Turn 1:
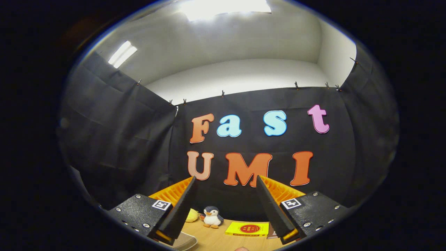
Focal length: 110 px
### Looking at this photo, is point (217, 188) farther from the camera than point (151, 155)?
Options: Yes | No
No

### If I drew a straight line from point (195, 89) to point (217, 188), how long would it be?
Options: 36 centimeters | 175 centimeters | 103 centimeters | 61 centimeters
175 centimeters

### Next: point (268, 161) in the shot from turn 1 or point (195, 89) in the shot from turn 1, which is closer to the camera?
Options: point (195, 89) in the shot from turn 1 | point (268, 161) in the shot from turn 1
point (268, 161) in the shot from turn 1

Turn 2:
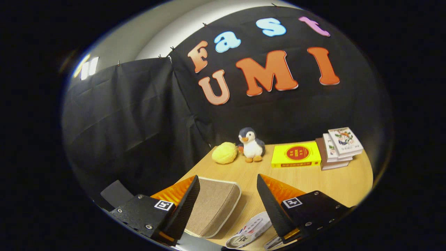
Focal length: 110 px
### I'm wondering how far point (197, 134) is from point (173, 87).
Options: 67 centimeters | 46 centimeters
67 centimeters

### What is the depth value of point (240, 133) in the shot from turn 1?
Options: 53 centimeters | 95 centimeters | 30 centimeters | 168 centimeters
95 centimeters

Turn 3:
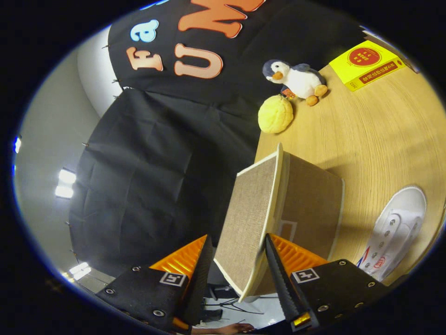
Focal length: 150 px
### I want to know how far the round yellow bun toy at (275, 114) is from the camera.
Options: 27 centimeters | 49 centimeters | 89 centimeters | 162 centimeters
49 centimeters

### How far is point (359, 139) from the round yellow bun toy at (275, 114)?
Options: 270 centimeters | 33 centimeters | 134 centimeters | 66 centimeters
33 centimeters

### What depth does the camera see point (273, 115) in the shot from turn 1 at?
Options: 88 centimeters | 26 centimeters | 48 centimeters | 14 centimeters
88 centimeters

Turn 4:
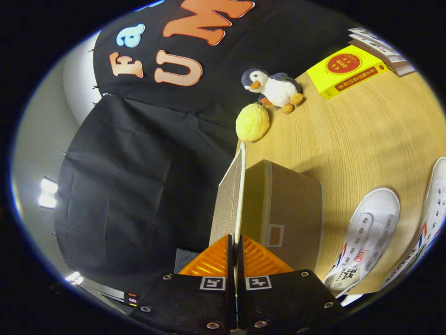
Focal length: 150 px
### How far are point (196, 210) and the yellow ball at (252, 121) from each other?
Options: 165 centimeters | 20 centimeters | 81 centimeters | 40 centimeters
81 centimeters

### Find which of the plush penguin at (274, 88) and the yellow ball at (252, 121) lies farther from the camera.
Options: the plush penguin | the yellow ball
the yellow ball

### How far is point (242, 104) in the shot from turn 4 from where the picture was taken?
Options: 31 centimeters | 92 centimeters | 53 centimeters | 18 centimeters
92 centimeters

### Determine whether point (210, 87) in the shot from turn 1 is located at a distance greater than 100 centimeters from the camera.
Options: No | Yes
Yes

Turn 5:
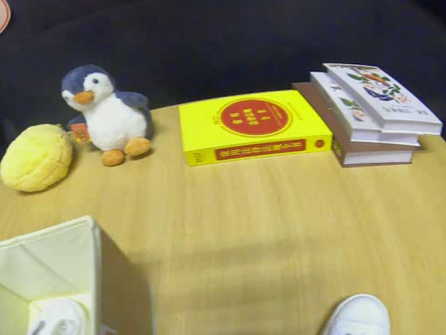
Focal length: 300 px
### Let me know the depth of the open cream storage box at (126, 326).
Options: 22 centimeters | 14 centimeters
22 centimeters

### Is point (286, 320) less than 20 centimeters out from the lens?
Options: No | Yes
No

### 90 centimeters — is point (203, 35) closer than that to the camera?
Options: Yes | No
Yes

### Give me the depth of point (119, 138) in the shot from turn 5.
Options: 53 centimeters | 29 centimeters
53 centimeters

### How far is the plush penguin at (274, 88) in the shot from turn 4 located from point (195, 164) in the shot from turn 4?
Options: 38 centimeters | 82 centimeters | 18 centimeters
82 centimeters

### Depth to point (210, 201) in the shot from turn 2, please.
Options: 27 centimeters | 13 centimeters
27 centimeters

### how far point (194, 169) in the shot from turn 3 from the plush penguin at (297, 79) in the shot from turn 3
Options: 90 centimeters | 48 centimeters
90 centimeters

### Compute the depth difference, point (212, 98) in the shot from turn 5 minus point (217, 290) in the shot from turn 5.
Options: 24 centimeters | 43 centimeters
43 centimeters

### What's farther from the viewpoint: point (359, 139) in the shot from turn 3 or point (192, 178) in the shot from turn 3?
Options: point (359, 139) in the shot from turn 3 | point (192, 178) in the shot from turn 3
point (192, 178) in the shot from turn 3

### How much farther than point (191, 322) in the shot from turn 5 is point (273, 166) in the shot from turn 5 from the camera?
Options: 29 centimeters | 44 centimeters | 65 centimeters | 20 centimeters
20 centimeters

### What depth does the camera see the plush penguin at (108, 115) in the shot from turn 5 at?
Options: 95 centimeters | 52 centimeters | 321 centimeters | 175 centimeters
52 centimeters

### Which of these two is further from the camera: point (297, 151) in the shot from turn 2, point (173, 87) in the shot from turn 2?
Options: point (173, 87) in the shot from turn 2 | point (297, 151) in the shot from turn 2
point (173, 87) in the shot from turn 2

